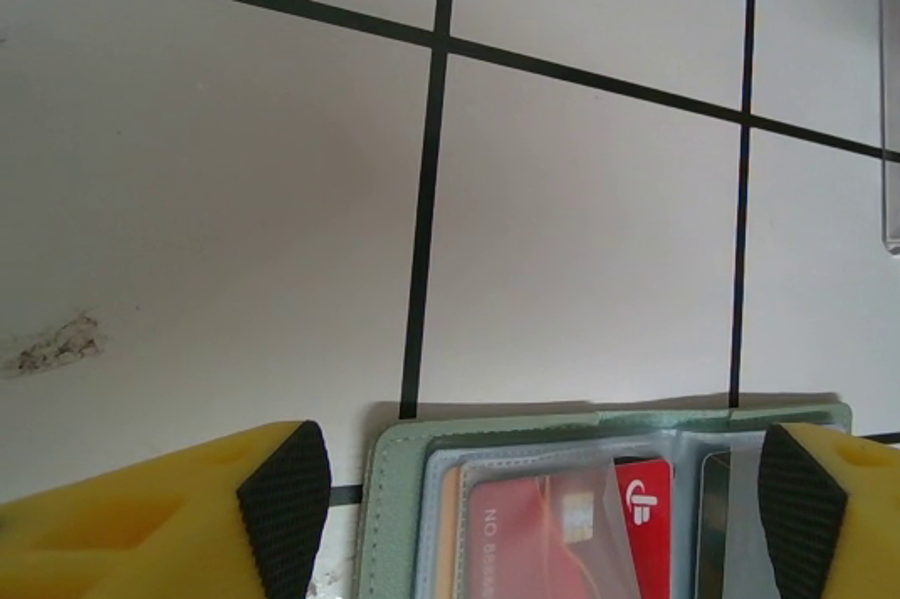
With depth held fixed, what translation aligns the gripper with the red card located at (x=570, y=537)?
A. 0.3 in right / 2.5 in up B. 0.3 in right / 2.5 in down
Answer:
B
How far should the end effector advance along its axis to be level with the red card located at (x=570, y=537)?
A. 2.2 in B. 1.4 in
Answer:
B
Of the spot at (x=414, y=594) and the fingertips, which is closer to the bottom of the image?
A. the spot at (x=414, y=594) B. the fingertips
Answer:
A
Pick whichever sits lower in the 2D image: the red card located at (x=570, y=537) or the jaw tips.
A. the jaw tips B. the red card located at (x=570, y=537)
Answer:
B
